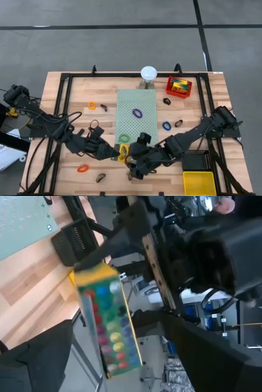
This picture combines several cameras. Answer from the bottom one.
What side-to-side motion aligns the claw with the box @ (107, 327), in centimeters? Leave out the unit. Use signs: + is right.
-1.1
